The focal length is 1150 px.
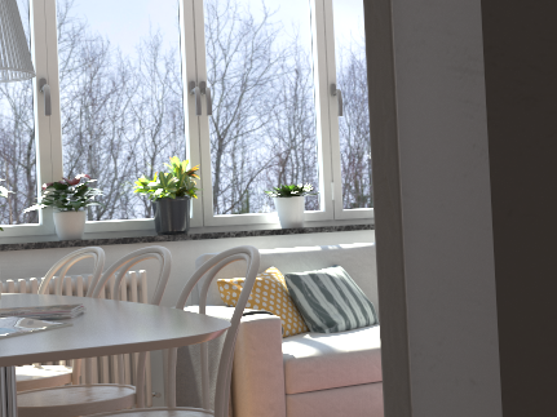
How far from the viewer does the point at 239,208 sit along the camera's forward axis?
6048 mm

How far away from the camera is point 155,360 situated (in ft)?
18.2

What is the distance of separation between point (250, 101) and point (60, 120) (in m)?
1.02

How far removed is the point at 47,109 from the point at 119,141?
0.43 metres

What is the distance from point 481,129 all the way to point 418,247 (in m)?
0.11

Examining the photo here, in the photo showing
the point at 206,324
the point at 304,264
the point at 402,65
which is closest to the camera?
the point at 402,65

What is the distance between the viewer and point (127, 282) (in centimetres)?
532

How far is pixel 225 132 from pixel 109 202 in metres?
0.72

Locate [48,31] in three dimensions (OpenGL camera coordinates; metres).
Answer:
(-1.09, 0.85, -5.60)

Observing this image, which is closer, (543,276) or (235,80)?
(543,276)

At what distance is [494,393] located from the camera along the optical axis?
2.24 feet

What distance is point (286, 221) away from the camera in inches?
234

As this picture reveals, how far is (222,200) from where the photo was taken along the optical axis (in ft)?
19.7

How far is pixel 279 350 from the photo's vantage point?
15.0 feet

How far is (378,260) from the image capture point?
0.78 m

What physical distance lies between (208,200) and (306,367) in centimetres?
155

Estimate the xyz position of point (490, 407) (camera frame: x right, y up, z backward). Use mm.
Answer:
(128, -121, -687)

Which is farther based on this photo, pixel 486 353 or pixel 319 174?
pixel 319 174

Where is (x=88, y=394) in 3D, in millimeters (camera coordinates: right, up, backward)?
(-536, -528, -3330)

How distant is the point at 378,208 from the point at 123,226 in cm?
502

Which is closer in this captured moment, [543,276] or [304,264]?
[543,276]

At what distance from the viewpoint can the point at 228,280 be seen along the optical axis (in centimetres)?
506

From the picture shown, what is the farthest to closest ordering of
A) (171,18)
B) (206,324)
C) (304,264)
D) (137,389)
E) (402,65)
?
(171,18) > (304,264) > (137,389) > (206,324) > (402,65)
